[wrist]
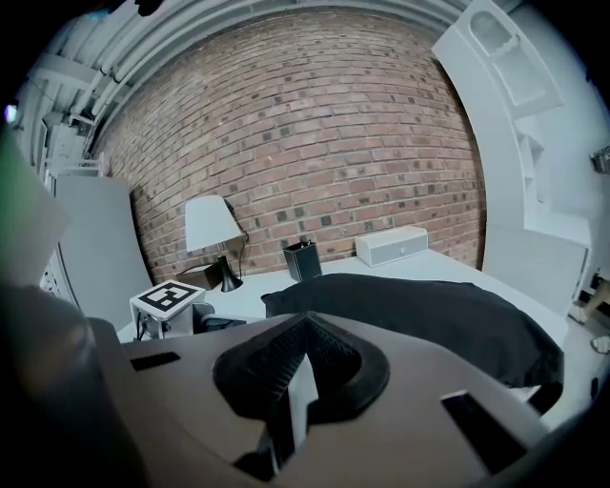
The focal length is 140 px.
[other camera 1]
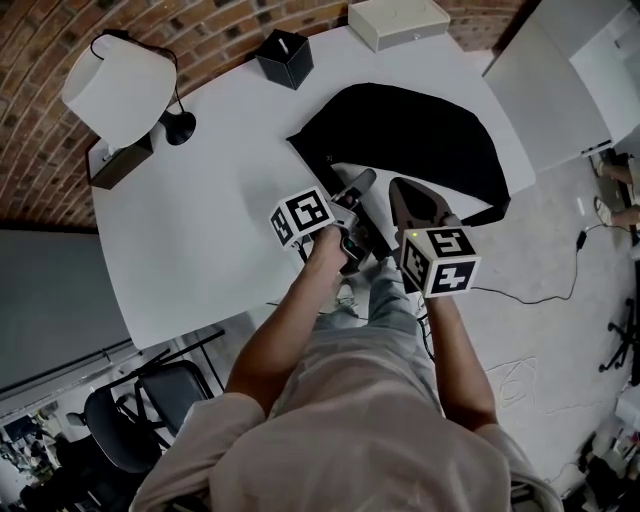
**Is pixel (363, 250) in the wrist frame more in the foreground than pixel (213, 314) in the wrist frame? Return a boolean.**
False

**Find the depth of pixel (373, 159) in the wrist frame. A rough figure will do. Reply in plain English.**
Somewhere near 53 centimeters.

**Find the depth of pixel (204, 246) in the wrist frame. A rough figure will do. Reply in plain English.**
Somewhere near 41 centimeters.

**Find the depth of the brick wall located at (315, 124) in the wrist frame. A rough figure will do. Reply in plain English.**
Somewhere near 51 centimeters.

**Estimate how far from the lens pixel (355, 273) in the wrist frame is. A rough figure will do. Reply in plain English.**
I'd say 46 centimeters.

